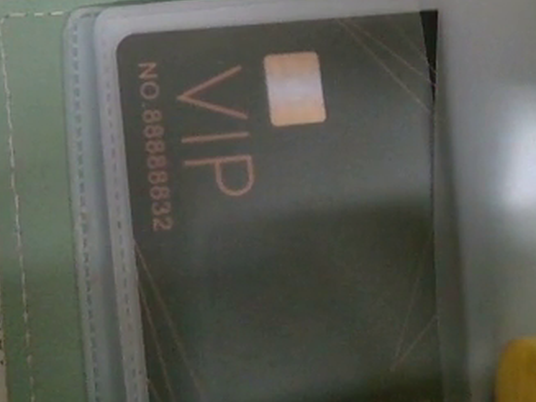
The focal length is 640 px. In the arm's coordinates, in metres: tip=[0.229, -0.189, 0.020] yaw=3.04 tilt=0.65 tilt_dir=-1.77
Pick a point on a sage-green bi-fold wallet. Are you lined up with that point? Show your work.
Sage-green bi-fold wallet: pixel (212, 153)
Where the gripper would land if lowered vertically: (227, 364)
Offset right in the picture ≈ -0.002 m
Offset up in the picture ≈ 0.031 m
Picture right, in the arm's axes = (cos(yaw), sin(yaw)) = (cos(3.04), sin(3.04)) = (-0.995, 0.101)
Picture up, in the arm's axes = (-sin(yaw), cos(yaw)) = (-0.101, -0.995)
Move = offset right × picture right + offset up × picture up = -0.002 × (-0.995, 0.101) + 0.031 × (-0.101, -0.995) = (-0.001, -0.031) m
Goal = tip + move = (0.229, -0.189) + (-0.001, -0.031) = (0.228, -0.220) m
Length of the move = √((-0.001)² + (-0.031)²) = 0.031 m
Lined up (within 0.02 m)? 0.031 ≥ 0.02, so no
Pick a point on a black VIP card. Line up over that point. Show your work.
Black VIP card: pixel (281, 137)
Where the gripper would land if lowered vertically: (227, 364)
Offset right in the picture ≈ 0.009 m
Offset up in the picture ≈ 0.034 m
Picture right, in the arm's axes = (cos(yaw), sin(yaw)) = (cos(3.04), sin(3.04)) = (-0.995, 0.101)
Picture up, in the arm's axes = (-sin(yaw), cos(yaw)) = (-0.101, -0.995)
Move = offset right × picture right + offset up × picture up = 0.009 × (-0.995, 0.101) + 0.034 × (-0.101, -0.995) = (-0.012, -0.033) m
Goal = tip + move = (0.229, -0.189) + (-0.012, -0.033) = (0.217, -0.222) m
Length of the move = √((-0.012)² + (-0.033)²) = 0.035 m
Lined up before the move (within 0.02 m)? 0.035 ≥ 0.02, so no
